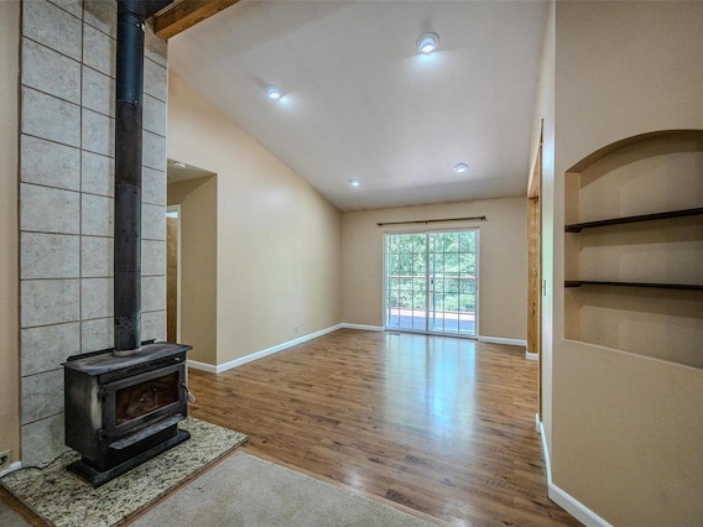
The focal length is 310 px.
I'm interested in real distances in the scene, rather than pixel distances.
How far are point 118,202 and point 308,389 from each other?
7.93ft

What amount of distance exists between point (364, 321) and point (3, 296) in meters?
5.26

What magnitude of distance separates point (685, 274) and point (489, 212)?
415cm

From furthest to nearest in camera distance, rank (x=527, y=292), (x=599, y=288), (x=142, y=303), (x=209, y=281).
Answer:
(x=527, y=292) → (x=209, y=281) → (x=142, y=303) → (x=599, y=288)

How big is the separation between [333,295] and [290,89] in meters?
3.98

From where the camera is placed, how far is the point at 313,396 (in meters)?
3.18

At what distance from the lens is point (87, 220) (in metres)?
2.21

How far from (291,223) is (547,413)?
4.14m

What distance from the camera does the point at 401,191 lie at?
17.9 feet

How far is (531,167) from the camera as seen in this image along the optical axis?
377 centimetres

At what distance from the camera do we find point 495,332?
17.5 feet

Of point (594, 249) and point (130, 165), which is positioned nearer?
point (594, 249)

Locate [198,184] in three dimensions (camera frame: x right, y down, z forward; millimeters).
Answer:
(-1916, -986, 3955)

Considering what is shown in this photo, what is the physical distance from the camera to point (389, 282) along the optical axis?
6.32 metres

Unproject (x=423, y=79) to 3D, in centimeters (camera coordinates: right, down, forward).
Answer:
(69, -175, 299)

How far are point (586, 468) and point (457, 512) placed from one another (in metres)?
0.71

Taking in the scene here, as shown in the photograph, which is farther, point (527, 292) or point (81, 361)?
point (527, 292)

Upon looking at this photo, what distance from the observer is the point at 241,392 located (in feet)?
10.7

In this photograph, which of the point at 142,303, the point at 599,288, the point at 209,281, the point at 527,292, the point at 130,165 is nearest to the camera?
the point at 599,288

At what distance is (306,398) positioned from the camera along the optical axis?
312 cm

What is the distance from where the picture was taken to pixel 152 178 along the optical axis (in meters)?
2.58

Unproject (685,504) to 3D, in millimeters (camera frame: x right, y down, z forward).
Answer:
(1405, 1013, 1311)
